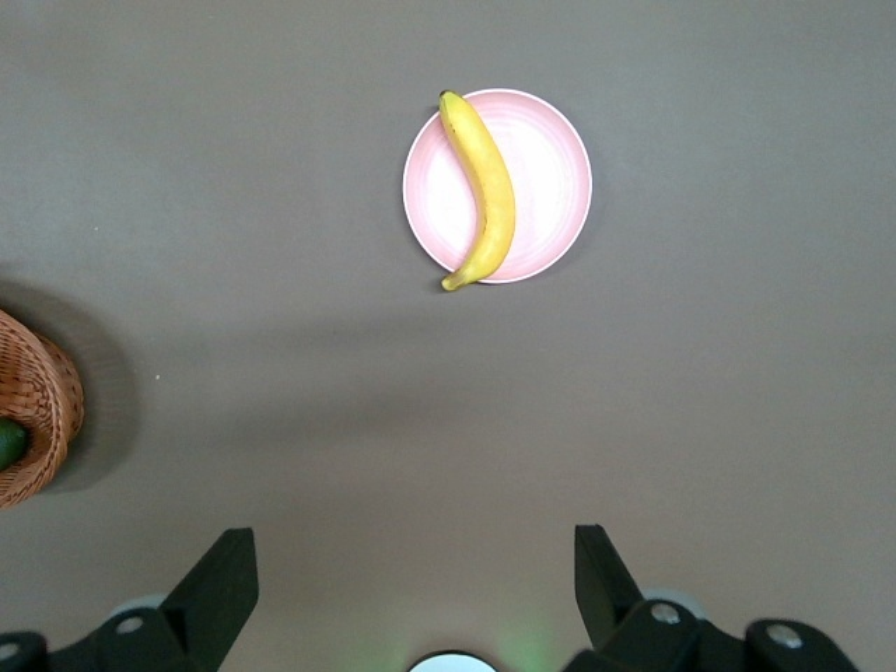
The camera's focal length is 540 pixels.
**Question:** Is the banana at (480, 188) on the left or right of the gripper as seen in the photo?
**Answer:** right

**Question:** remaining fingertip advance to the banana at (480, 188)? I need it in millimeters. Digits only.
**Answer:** 408

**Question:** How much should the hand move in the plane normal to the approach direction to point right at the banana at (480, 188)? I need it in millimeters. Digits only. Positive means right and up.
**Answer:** (45, 166)

